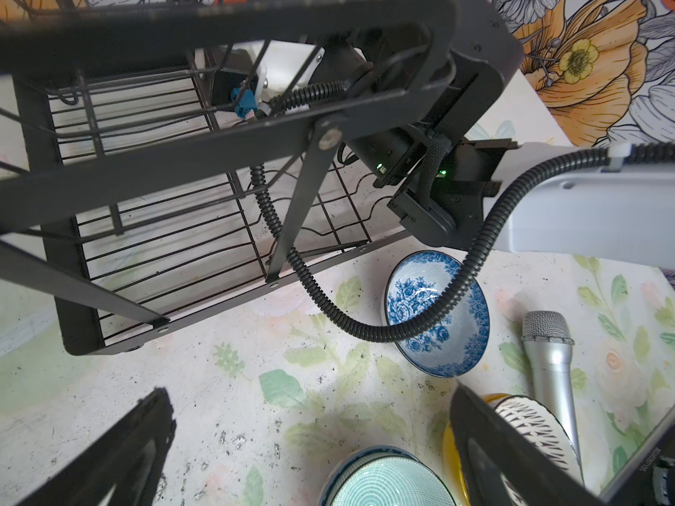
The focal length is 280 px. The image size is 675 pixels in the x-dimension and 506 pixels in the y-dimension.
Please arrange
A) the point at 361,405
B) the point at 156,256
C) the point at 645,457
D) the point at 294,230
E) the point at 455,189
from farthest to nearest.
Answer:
the point at 645,457, the point at 361,405, the point at 156,256, the point at 455,189, the point at 294,230

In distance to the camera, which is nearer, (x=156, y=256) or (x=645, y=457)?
(x=156, y=256)

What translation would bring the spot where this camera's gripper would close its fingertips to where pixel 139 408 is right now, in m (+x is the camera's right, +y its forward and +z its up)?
(-0.047, -0.018, 0.006)

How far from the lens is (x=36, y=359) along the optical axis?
230 millimetres

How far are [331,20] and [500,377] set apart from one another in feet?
1.338

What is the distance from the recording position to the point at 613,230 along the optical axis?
0.179 m

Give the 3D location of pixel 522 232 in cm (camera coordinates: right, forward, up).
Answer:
(12.6, 20.7, 1.4)

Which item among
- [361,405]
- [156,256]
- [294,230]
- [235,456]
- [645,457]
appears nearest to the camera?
[294,230]

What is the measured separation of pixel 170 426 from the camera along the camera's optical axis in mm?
92

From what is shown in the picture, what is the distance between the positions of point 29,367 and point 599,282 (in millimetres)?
697

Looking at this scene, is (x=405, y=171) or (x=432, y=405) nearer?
(x=405, y=171)

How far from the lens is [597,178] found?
0.555 ft

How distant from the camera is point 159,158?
0.222ft

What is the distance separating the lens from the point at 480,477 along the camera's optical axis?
0.088 metres

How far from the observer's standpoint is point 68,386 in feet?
0.763

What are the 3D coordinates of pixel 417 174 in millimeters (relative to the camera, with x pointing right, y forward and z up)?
(60, 223, 57)

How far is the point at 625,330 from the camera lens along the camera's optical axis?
1.469 feet

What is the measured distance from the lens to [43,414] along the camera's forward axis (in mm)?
223

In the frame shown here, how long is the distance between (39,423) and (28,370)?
43mm

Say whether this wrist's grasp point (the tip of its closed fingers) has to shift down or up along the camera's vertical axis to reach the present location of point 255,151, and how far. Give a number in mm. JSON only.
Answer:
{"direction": "up", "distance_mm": 76}

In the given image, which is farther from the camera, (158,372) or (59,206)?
(158,372)

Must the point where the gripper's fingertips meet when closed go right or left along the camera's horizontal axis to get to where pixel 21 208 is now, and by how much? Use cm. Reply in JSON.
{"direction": "left", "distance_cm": 6.6}

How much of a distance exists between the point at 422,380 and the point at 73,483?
329 millimetres

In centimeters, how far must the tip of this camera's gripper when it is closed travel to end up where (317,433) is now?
22.5

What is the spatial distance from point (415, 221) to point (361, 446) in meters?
0.218

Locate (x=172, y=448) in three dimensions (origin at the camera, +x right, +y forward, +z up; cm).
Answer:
(-14.7, 24.6, -16.2)

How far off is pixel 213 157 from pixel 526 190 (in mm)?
177
